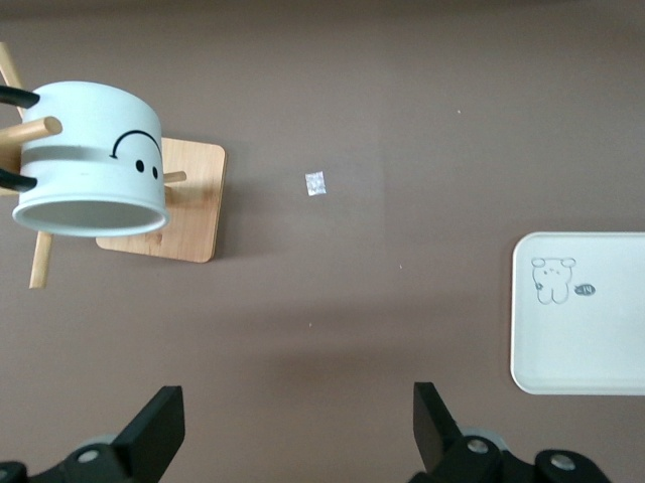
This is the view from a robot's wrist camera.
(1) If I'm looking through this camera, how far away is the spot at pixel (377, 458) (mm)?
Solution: approx. 543 millimetres
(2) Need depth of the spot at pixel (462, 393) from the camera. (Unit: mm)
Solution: approx. 538 millimetres
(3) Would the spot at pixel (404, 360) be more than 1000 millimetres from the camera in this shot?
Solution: no
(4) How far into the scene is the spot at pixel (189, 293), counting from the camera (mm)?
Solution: approx. 542 millimetres
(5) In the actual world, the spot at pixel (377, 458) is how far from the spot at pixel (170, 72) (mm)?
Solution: approx. 608 millimetres
